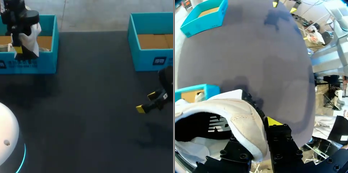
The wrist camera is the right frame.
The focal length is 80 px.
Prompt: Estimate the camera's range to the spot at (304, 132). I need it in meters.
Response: 0.458 m

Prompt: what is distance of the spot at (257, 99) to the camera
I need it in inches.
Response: 15.0 in

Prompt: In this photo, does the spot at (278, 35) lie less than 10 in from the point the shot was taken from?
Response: Nope

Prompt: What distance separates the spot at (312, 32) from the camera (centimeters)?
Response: 148.9 cm

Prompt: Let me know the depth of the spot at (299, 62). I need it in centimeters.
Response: 45.8 cm

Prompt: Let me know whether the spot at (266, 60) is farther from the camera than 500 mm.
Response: Nope

